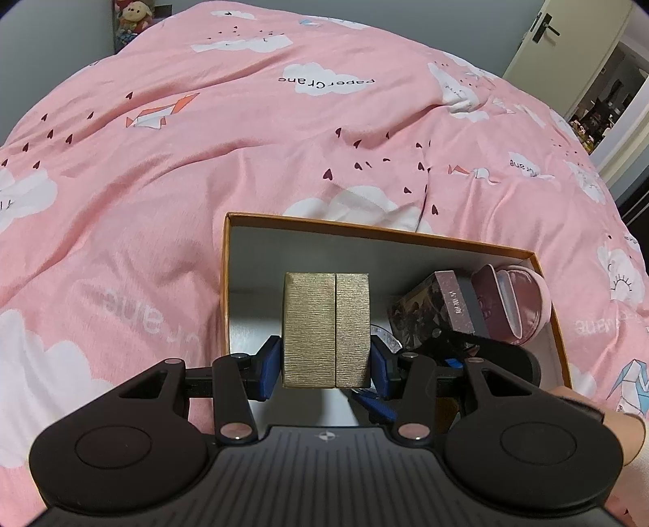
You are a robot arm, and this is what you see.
How far does the camera sit from the surface at (349, 70)?
Answer: Estimated at 49.1 cm.
Please determine how far apart the surface at (349, 70) and the surface at (392, 116) are.
Answer: Estimated: 16.2 cm.
From this vantage point, how far off is the surface at (392, 116)?
Answer: Maybe 43.5 cm.
Depth check: which is nearer the camera, the surface at (567, 341) or the surface at (143, 360)?
Answer: The surface at (143, 360) is closer.
